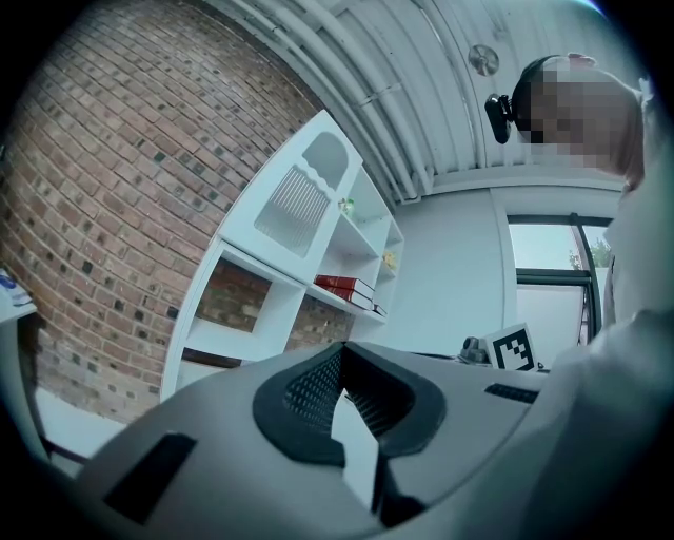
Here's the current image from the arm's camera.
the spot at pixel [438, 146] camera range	46.8 inches.
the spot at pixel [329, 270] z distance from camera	35.8 inches.
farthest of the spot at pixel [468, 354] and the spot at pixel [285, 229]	The spot at pixel [285, 229].
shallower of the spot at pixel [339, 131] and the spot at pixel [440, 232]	The spot at pixel [339, 131].
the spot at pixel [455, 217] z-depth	50.3 inches.
